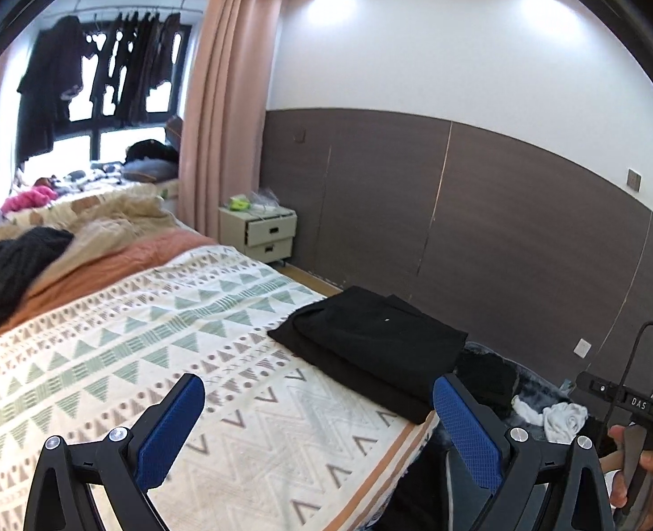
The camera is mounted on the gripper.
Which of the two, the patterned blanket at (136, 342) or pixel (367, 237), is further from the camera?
pixel (367, 237)
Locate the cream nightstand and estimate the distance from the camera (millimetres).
(266, 235), 1650 millimetres
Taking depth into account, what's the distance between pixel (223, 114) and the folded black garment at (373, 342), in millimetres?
1625
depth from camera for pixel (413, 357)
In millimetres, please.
479
